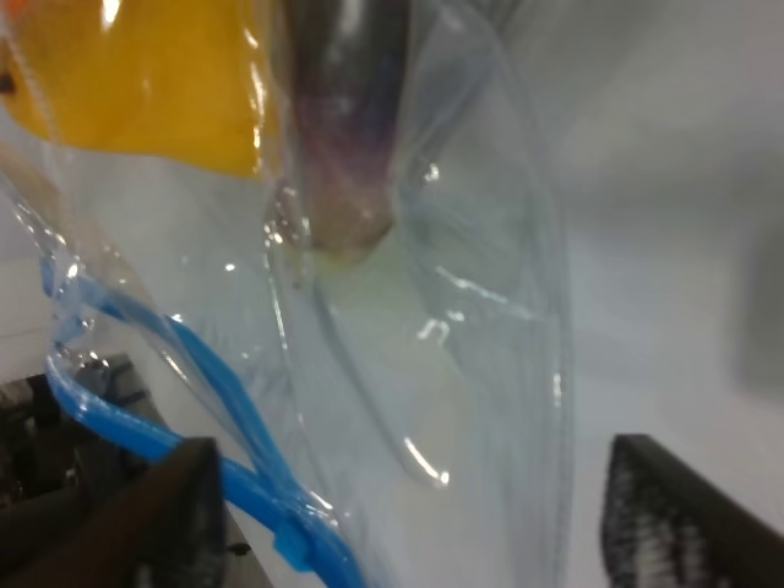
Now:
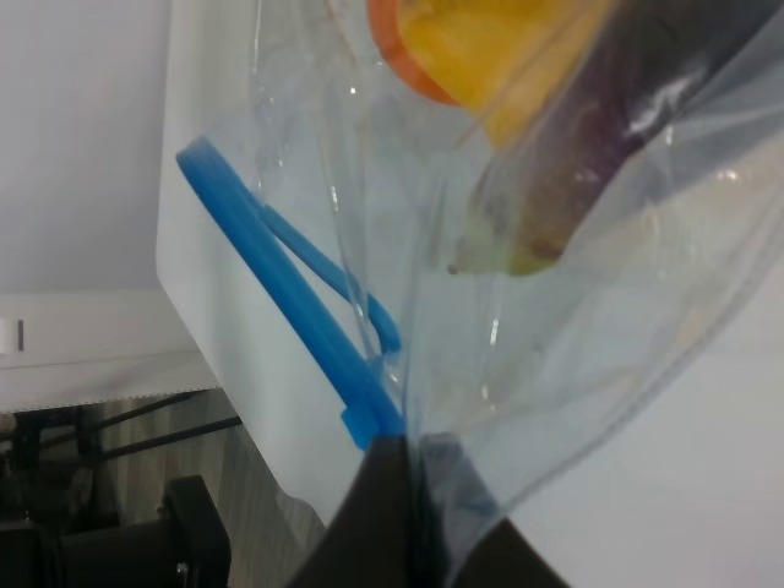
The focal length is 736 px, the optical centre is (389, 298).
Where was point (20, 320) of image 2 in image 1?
out of view
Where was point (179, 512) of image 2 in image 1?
[81, 477]
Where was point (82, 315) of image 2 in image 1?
[29, 278]
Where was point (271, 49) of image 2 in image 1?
out of view
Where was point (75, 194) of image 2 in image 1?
out of view
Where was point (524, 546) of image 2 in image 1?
on the gripper
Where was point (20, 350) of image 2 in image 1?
out of view
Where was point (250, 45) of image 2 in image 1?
out of view
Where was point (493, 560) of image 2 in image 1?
on the gripper
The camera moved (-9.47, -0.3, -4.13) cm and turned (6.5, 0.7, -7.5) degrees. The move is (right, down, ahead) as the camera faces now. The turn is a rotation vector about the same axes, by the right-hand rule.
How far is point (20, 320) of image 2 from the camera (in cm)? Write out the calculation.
Same point in image 1: out of view, so can't triangulate
Estimated depth ~ 133.8 cm
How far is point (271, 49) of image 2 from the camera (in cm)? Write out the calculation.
Same point in image 1: out of view, so can't triangulate
Estimated depth ~ 52.8 cm
